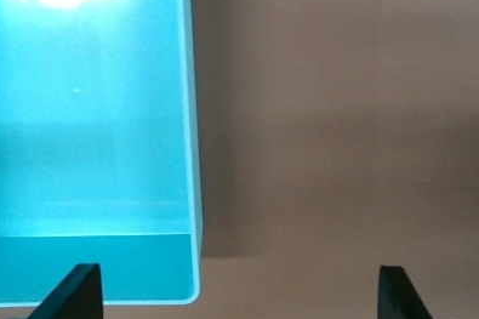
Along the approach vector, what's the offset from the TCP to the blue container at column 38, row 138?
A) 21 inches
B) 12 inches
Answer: B) 12 inches
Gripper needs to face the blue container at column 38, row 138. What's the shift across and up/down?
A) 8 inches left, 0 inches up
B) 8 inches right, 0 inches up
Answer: A) 8 inches left, 0 inches up
